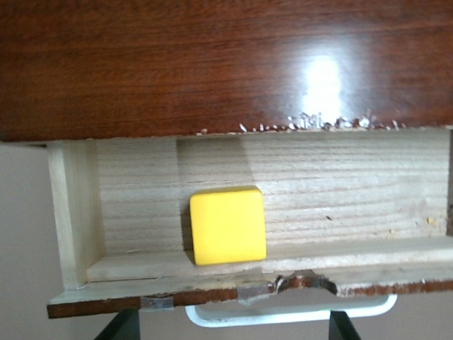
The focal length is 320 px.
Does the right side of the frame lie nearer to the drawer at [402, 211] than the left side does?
yes
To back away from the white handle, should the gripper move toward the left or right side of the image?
left
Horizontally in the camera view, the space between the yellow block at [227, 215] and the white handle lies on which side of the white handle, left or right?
left
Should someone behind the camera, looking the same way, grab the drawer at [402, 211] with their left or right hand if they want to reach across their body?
left
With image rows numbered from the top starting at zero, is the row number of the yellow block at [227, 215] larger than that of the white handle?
no
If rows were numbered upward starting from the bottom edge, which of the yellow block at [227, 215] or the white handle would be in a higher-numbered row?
the yellow block
